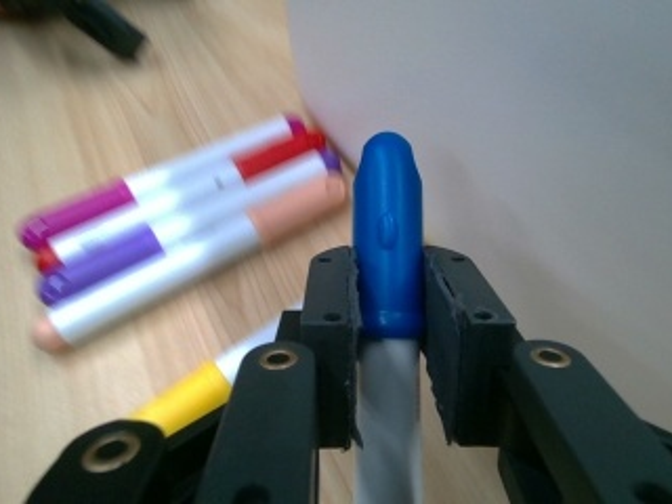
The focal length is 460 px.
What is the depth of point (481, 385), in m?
0.07
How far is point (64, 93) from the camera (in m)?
0.27
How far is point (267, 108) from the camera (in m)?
0.26
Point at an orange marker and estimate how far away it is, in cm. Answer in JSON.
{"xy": [87, 311], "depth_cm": 16.5}
